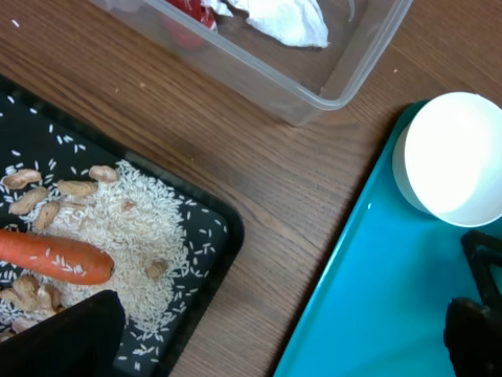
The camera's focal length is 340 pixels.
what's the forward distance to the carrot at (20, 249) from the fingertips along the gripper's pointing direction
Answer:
Roughly 13.4 cm.
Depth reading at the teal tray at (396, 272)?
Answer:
Roughly 32.9 cm.
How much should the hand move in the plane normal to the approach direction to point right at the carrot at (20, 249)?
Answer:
19.8 cm to the left and 7.8 cm down.
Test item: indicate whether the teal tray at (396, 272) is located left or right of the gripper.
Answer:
Right.
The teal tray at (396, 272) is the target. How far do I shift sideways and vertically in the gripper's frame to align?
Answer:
10.8 cm to the right and 14.5 cm down.
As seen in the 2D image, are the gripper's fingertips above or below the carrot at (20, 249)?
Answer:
Below.
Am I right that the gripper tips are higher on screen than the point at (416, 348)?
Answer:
Yes.
